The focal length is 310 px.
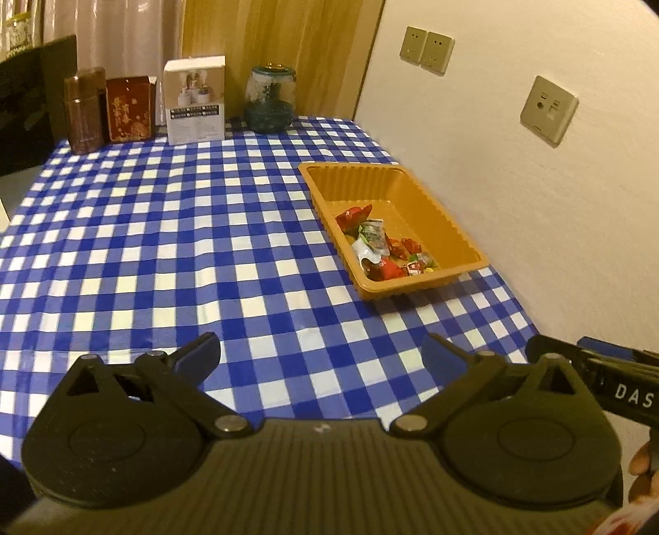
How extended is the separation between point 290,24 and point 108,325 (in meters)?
0.75

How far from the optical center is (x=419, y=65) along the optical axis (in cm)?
56.8

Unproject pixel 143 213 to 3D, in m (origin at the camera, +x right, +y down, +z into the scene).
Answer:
(-0.289, -0.076, 0.437)

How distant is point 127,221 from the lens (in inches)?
16.39

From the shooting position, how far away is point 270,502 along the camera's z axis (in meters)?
0.04

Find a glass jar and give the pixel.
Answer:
(270,98)

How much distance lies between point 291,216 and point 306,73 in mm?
487

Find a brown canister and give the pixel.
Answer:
(84, 110)

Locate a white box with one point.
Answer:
(195, 101)

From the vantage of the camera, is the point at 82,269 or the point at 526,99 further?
the point at 526,99

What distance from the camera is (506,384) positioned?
0.249ft

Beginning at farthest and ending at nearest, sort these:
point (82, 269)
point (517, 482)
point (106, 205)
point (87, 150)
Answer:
point (87, 150) → point (106, 205) → point (82, 269) → point (517, 482)

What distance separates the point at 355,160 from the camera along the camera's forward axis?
67.4cm

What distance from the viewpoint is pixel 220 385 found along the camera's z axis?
0.917 feet

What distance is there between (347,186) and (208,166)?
0.904 ft

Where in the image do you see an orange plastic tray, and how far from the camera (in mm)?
[448, 230], 452 mm

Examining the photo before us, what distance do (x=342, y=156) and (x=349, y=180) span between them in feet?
0.59

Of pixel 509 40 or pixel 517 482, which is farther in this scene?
pixel 509 40

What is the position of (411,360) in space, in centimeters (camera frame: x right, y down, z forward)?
(10.7, 11.8, 33.7)

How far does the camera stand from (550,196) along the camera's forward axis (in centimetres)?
36.3

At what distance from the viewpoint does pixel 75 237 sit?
368mm

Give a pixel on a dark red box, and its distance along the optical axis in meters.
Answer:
(129, 109), 0.528 meters
